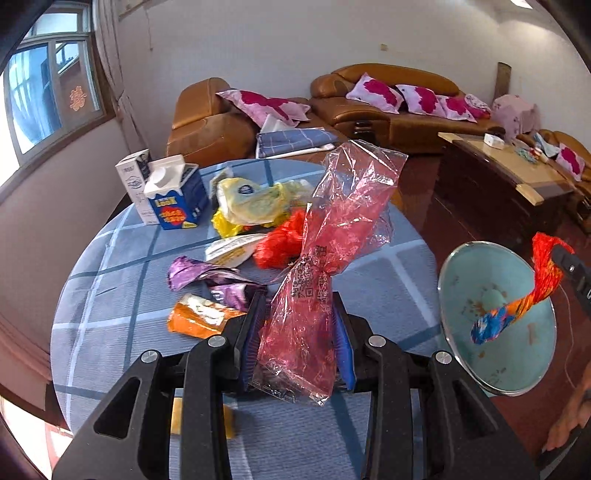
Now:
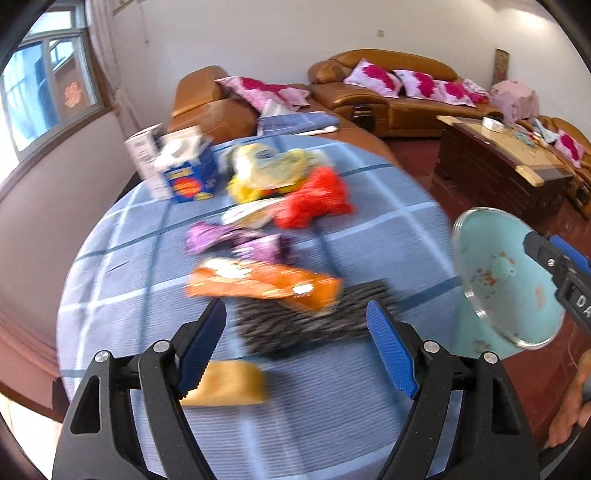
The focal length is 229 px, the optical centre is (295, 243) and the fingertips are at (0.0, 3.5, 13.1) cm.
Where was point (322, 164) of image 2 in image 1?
[305, 198]
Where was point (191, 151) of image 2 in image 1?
[176, 179]
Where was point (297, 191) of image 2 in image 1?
[276, 230]
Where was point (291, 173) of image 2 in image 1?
[272, 209]
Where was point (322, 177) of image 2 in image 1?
[298, 219]
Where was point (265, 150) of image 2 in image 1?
[246, 185]
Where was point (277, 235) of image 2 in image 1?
[247, 285]
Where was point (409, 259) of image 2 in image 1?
[388, 307]
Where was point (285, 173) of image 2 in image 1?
[266, 209]
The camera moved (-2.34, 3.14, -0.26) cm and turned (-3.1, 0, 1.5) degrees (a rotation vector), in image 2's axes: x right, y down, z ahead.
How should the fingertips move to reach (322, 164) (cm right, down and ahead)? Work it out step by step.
Match in image 1: (305, 198)
Lens distortion: too large to triangulate
Estimated depth ≈ 29.5 cm
Right of the camera ≈ 3.6 cm
Down from the camera ≈ -10.6 cm
Offset = (right, down, depth) − fingertips = (3.6, -10.6, 29.5) − (0.0, 3.5, 13.1) = (3.6, -14.1, 16.4) cm
Between the fingers? no
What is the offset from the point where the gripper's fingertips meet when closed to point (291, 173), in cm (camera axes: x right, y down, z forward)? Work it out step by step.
Match in image 1: (272, 209)
Lens distortion: too large to triangulate
Estimated depth ≈ 27.1 cm
Right of the camera ≈ -0.6 cm
Down from the camera ≈ -8.5 cm
Offset = (right, down, depth) − fingertips = (-0.6, -8.5, 27.1) − (0.0, 3.5, 13.1) = (-0.6, -12.0, 14.0) cm
Between the fingers? no
